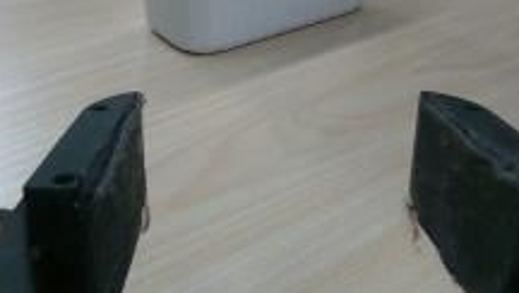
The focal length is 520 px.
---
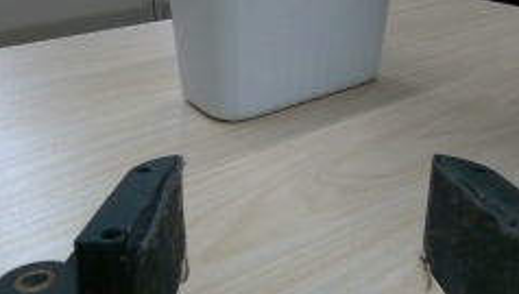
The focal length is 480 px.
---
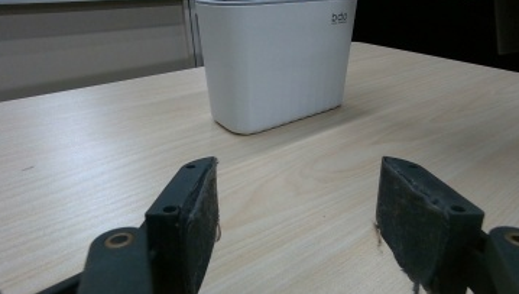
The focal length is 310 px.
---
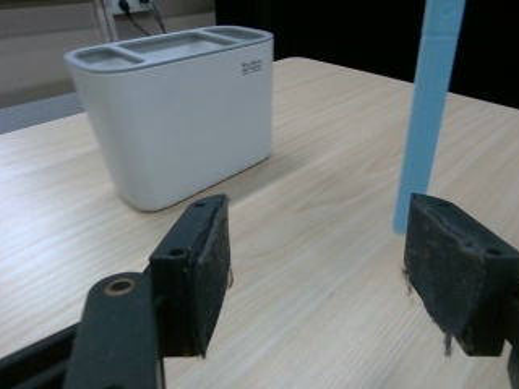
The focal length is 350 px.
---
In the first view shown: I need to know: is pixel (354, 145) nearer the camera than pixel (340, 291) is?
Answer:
no
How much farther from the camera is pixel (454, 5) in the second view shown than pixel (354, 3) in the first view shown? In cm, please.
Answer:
22.6
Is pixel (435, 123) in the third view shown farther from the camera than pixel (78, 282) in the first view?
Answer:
yes
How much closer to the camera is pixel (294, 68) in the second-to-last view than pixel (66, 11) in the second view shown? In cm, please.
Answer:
125.6
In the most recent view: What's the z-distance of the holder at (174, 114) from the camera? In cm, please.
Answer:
25.2
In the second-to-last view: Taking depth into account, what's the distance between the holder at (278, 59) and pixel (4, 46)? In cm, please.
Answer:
146.0
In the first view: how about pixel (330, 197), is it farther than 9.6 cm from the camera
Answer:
yes
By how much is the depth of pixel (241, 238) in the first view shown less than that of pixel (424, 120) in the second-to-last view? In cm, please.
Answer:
13.6
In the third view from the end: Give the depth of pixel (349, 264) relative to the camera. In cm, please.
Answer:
18.6
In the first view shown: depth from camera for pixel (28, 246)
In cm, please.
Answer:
6.6
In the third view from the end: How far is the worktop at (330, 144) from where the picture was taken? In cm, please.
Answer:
27.2
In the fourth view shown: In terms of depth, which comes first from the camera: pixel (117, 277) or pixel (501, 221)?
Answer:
pixel (117, 277)
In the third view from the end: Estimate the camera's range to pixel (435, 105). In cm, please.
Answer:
31.7
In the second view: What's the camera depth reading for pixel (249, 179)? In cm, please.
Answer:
24.1
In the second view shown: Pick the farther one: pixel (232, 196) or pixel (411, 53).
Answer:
pixel (411, 53)
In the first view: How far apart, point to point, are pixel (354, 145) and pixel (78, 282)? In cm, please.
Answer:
16.9
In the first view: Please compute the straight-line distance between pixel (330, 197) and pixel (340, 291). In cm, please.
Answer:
4.2
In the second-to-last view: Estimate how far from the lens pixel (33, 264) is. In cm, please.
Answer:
16.7
